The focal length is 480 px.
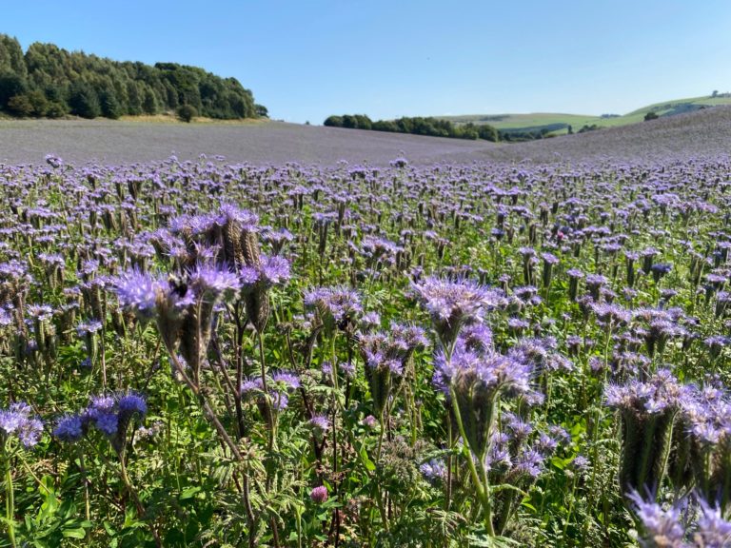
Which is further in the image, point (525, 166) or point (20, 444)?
point (525, 166)

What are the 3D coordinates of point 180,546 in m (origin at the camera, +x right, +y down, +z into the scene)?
(-0.98, 1.45, 2.56)

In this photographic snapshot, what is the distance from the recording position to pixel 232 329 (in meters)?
3.62

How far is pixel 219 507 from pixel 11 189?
888 centimetres

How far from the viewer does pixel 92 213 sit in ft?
22.9

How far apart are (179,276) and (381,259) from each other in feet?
11.5

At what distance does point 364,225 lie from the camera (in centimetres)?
765

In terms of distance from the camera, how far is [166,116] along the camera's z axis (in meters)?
53.0

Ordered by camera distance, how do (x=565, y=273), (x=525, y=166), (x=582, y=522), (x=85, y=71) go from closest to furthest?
1. (x=582, y=522)
2. (x=565, y=273)
3. (x=525, y=166)
4. (x=85, y=71)

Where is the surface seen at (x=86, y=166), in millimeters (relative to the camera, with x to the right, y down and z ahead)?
(-7651, -2959, 13203)

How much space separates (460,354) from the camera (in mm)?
2143

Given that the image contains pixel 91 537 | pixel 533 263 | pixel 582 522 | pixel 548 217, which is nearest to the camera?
pixel 91 537

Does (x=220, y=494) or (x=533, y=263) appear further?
(x=533, y=263)

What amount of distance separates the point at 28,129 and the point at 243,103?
3700 centimetres

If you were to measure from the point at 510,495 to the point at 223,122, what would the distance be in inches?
2278

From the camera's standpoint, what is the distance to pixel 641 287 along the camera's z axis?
24.0ft

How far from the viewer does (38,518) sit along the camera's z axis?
239 centimetres

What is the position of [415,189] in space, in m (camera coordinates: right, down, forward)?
(1.21, -2.03, 11.64)

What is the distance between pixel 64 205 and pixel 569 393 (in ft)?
27.1

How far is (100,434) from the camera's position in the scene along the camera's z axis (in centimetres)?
289

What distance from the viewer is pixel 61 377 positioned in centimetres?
440

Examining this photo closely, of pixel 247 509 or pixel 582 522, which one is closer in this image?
pixel 247 509

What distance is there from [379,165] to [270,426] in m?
17.8
